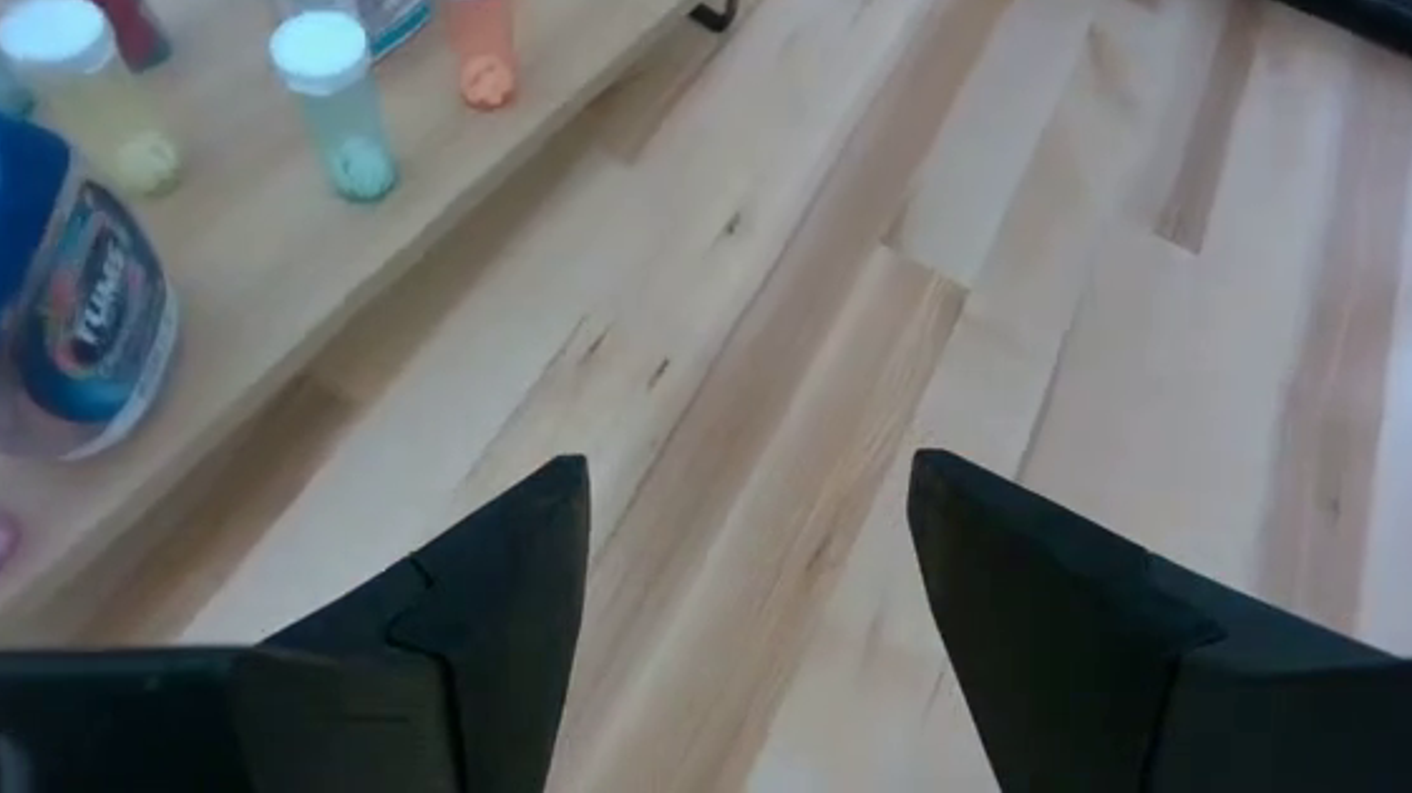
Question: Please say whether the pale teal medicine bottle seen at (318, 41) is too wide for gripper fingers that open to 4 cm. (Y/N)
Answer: N

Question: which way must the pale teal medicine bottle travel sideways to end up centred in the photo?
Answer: right

